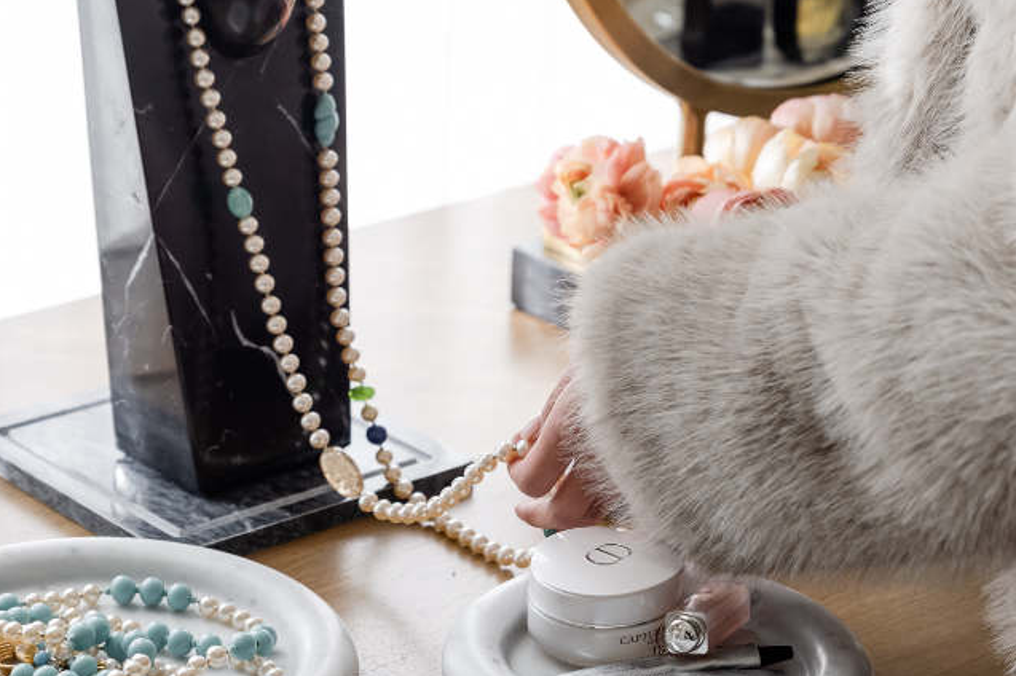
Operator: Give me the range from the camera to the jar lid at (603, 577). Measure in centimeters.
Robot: 122.2
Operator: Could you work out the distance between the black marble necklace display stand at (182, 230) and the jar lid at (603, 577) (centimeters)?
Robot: 25.9
